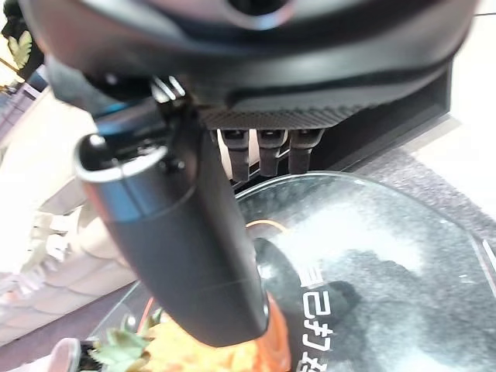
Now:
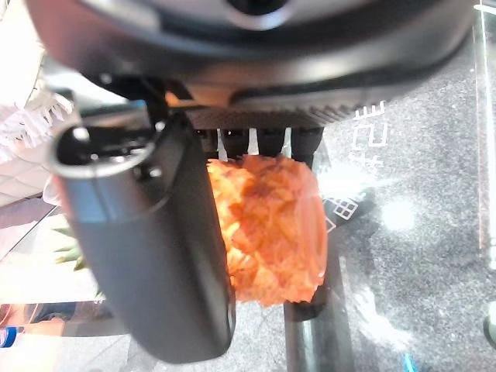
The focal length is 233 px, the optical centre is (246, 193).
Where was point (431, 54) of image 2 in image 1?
on the gripper
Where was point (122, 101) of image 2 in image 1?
moved
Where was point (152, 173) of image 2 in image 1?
moved
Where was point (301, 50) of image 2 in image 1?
on the gripper
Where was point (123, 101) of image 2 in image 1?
moved
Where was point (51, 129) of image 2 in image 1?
[42, 283]
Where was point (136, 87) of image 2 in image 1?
on the gripper
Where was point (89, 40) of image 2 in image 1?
on the gripper
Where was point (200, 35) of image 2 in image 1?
on the gripper
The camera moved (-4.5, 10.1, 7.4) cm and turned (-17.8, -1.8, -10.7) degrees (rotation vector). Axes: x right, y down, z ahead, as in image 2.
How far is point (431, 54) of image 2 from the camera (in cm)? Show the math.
In image 1: it moves with the camera, so can't triangulate
Estimated depth ≈ 4.7 cm
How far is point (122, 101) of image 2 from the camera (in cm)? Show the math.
In image 1: it moved, so can't triangulate
Estimated depth ≈ 5.1 cm
